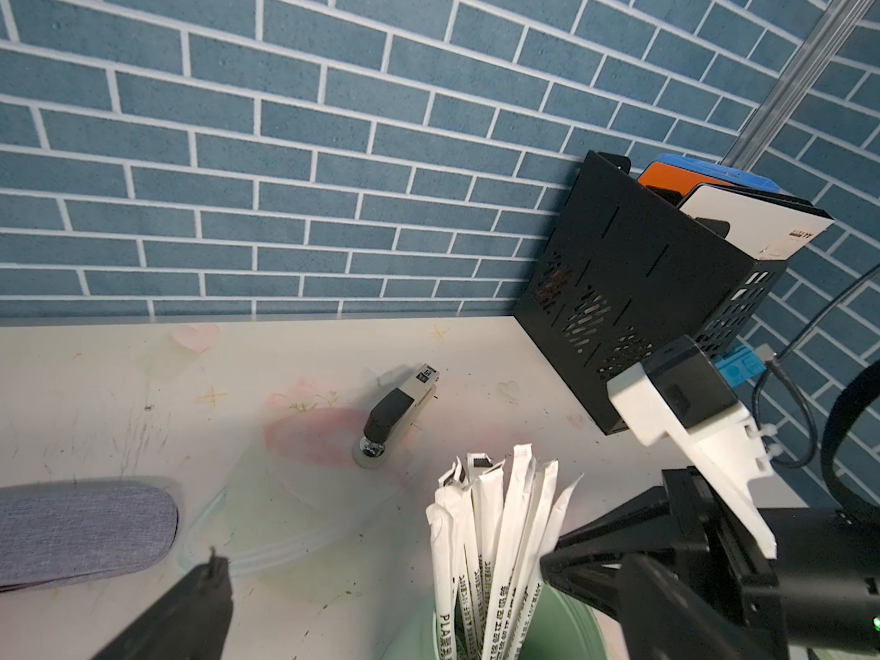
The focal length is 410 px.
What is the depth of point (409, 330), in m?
0.631
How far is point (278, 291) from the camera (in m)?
0.565
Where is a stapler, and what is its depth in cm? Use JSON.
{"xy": [397, 406], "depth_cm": 43.6}
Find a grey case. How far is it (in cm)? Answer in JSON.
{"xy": [37, 539], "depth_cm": 29.5}
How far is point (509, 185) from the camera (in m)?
0.580
